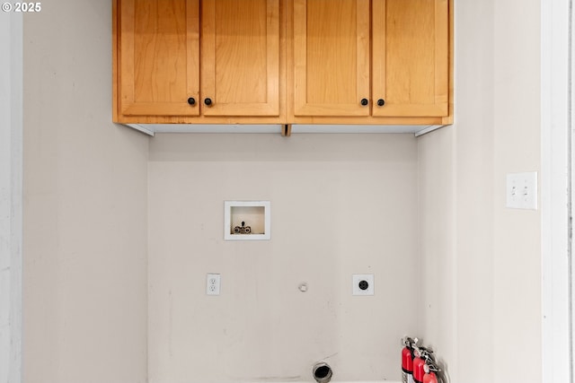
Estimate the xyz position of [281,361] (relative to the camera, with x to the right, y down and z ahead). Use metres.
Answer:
(-0.03, 0.85, 1.70)

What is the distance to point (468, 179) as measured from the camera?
48.4 inches

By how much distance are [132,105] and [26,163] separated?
1.77ft

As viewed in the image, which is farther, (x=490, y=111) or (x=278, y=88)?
(x=278, y=88)

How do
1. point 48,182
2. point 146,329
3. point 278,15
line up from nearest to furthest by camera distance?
point 48,182 < point 278,15 < point 146,329

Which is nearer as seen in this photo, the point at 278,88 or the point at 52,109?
the point at 52,109

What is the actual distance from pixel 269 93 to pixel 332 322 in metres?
1.13

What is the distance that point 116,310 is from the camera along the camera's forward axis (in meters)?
1.35

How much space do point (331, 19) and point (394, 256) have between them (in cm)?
113

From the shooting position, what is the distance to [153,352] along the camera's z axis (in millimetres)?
1685

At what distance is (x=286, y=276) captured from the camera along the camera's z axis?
1701 mm

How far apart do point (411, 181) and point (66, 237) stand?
1460mm

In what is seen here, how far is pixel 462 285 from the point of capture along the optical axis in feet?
4.19

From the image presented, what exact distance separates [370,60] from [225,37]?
1.90 feet

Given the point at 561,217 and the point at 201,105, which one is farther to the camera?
the point at 201,105

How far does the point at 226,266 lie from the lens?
5.56 ft

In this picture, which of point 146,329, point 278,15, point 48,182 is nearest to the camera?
point 48,182

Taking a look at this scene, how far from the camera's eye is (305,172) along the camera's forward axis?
171 centimetres

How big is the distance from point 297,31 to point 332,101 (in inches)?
12.0

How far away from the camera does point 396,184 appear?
5.61 feet

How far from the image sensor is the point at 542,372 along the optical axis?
86 cm

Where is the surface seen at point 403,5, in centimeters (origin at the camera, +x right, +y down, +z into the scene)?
(46, -73, 135)

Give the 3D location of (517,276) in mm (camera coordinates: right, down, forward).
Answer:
(648, 240, 964)
